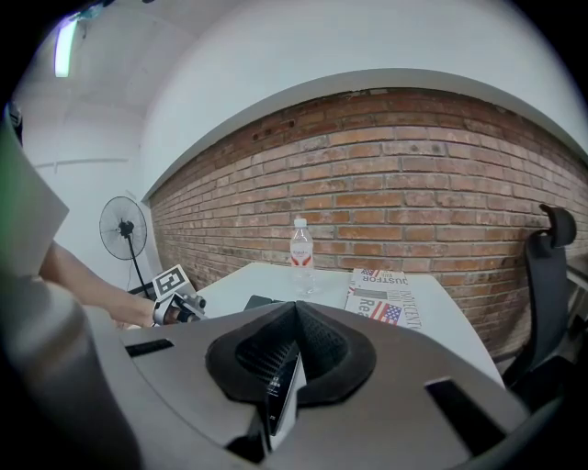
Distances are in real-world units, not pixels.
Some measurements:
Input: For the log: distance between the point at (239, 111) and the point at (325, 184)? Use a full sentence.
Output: Measured point to point, the point at (239, 111) and the point at (325, 184) are 46.5 centimeters apart.
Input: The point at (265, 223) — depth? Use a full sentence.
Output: From where the picture was taken, the point at (265, 223) is about 64.8 centimeters away.
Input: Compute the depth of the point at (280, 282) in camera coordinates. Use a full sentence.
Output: Judging by eye, the point at (280, 282) is 49.2 centimeters from the camera.
